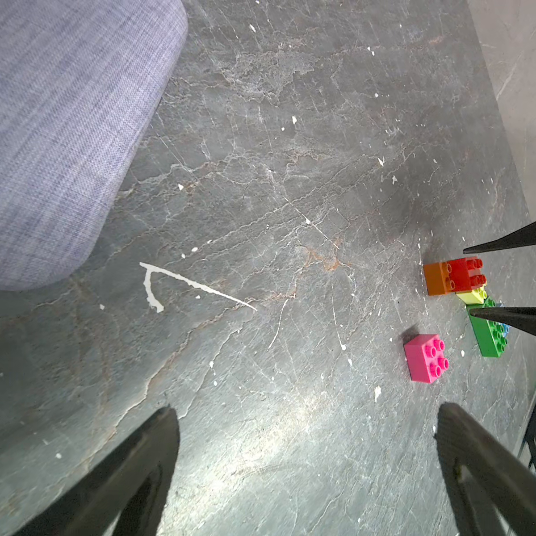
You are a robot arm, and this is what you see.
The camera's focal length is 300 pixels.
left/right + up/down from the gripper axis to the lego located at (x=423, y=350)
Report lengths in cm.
You'd move 10.2 cm right and 10.0 cm down.
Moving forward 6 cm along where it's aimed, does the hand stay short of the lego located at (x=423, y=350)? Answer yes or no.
Yes.
